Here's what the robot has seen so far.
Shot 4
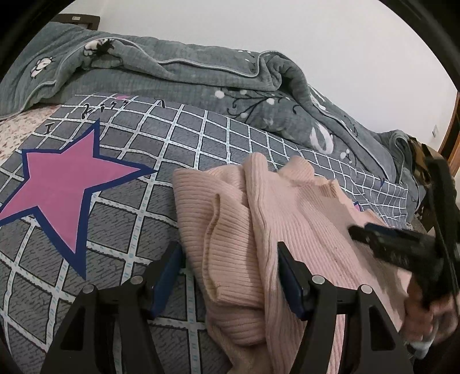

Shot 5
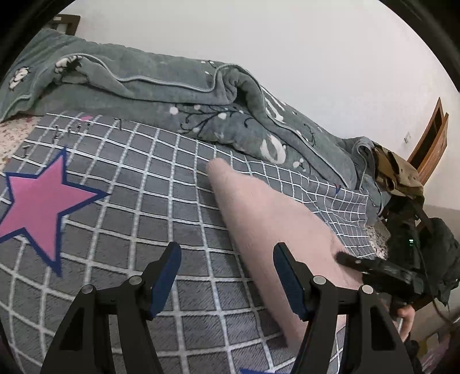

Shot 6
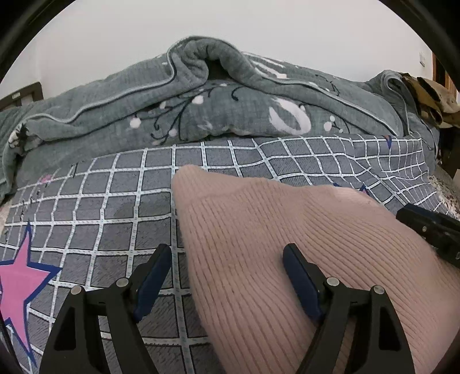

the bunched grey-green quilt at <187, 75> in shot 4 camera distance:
27.1 centimeters
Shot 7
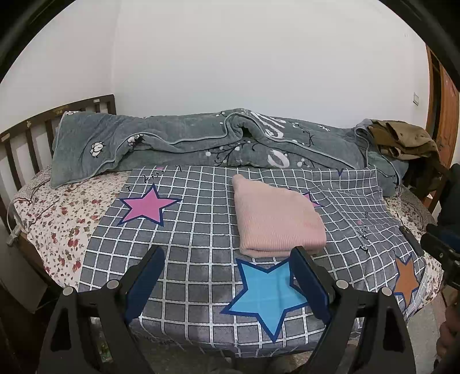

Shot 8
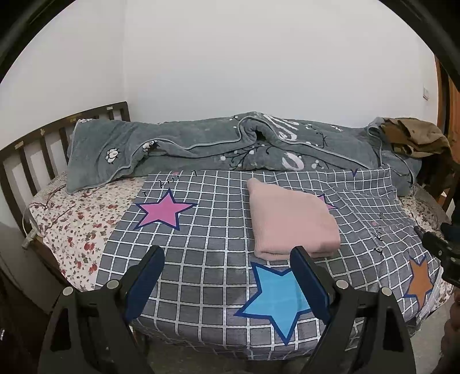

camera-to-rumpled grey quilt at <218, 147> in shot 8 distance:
64.9 centimeters
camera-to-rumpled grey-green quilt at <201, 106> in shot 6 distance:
24.9 centimeters
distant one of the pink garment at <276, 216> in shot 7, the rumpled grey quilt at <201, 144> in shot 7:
the rumpled grey quilt
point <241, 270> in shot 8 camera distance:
31.5 centimeters
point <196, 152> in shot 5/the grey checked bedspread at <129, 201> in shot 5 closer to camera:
the grey checked bedspread at <129, 201> in shot 5
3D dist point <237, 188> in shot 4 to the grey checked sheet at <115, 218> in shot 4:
9.6 centimeters
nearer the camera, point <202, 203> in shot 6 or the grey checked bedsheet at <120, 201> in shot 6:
point <202, 203> in shot 6
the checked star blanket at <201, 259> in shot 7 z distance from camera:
32.5 centimeters
